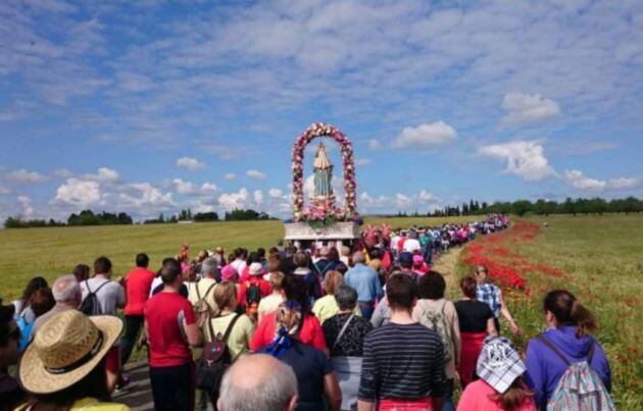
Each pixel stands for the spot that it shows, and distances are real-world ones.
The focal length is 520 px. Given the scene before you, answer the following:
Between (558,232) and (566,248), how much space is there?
33.5m

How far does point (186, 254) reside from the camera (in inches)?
544

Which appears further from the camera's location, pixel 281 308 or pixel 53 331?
pixel 281 308

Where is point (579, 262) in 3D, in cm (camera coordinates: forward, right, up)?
(2459, 1227, -272)

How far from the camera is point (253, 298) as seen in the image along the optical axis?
24.7 ft

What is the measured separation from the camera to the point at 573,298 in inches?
156

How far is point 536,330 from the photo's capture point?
30.4 feet

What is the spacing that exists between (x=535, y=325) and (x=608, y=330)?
1.28 meters

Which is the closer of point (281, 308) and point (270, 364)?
point (270, 364)

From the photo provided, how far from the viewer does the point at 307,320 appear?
4492 millimetres

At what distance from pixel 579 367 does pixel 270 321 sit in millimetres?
2456

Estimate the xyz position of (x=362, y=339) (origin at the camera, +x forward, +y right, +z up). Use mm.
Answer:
(4836, 387, -1252)

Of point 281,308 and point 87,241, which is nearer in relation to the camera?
point 281,308

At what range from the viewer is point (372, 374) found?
13.3 feet

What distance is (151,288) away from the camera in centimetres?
855

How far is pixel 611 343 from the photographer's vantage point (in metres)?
8.66

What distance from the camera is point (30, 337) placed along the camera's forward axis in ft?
17.2

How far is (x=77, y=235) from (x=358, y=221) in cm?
5057

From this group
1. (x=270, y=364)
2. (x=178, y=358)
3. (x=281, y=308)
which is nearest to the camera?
(x=270, y=364)

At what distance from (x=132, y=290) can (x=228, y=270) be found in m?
1.66

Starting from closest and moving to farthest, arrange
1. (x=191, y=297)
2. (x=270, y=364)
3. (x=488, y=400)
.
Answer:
1. (x=270, y=364)
2. (x=488, y=400)
3. (x=191, y=297)

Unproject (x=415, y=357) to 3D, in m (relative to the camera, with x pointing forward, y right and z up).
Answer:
(3.96, 0.72, -1.17)

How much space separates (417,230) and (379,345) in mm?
24243
